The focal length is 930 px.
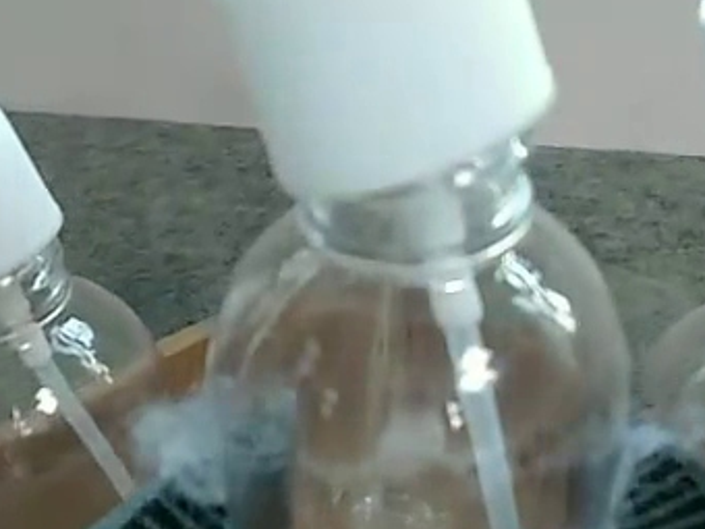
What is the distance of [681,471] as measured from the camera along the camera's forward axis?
3.72 inches

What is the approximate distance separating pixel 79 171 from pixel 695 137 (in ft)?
0.754

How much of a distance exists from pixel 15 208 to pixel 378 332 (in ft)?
0.178

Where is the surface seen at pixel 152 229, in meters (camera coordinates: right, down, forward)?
(-0.069, -0.012, 0.323)

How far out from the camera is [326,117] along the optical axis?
0.080 meters

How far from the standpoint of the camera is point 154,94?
376 mm

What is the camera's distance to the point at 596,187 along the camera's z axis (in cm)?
33.4

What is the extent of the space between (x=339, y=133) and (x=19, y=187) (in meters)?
0.054

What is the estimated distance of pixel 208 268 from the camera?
0.997 ft

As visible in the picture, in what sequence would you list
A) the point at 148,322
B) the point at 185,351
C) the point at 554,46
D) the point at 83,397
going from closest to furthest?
the point at 83,397, the point at 185,351, the point at 148,322, the point at 554,46

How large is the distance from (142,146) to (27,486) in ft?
0.841

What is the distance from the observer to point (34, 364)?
0.411ft

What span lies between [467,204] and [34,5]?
1.042ft

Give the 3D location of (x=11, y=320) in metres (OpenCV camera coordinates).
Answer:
(-0.045, 0.007, 0.122)

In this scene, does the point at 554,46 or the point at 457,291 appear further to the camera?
the point at 554,46

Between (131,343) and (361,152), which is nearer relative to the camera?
(361,152)

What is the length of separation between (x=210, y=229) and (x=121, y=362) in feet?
0.623

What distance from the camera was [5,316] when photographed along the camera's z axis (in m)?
0.121

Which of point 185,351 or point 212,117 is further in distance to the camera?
point 212,117

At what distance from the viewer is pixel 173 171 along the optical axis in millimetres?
354

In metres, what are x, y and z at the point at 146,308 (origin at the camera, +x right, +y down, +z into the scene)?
(-0.064, 0.013, 0.287)

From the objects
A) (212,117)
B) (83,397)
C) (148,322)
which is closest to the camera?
(83,397)

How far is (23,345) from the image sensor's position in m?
0.124
